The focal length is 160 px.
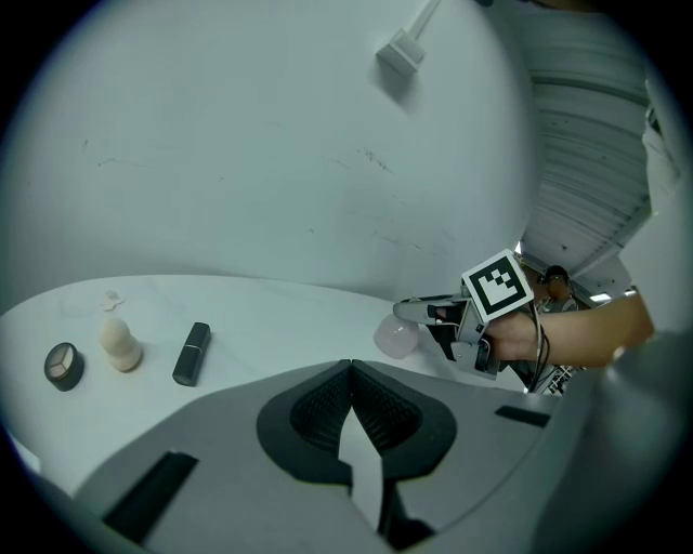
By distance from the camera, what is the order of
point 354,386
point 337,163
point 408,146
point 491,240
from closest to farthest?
point 354,386
point 337,163
point 408,146
point 491,240

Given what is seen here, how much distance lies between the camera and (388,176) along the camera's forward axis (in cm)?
33.0

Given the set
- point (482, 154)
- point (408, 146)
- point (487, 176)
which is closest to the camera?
point (408, 146)

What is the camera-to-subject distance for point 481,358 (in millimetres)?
187

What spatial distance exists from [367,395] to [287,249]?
0.30 metres

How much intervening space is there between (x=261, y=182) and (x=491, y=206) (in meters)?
0.93

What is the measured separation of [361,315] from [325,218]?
227 millimetres

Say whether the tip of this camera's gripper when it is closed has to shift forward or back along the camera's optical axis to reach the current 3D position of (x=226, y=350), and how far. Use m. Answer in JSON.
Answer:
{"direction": "forward", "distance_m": 0.056}

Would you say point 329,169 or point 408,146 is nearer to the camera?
point 329,169

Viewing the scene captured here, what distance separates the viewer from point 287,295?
319mm

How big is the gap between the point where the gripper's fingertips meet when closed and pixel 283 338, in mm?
161

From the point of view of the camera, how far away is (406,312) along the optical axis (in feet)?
0.83

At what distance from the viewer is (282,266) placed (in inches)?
13.13

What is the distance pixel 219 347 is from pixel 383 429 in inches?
7.95

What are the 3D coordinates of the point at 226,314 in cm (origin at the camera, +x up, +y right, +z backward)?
(-5.4, -18.3, -21.1)

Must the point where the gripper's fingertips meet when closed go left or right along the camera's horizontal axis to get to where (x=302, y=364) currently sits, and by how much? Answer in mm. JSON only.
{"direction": "left", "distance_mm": 70}

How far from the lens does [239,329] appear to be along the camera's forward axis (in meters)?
0.20

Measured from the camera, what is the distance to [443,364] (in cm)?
30.5

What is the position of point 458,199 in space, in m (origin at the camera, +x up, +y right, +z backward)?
(0.274, 0.382, -0.474)

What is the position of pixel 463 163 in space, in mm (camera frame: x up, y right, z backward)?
(374, 376, -403)

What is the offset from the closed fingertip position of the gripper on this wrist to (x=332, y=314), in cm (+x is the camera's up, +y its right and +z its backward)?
(-2.1, -4.0, -22.1)

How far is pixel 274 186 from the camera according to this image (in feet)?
0.82

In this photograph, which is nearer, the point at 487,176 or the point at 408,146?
the point at 408,146

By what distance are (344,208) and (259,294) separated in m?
0.24

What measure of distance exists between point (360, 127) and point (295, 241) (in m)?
0.26

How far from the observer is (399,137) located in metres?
0.29

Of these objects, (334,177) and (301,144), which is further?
(334,177)
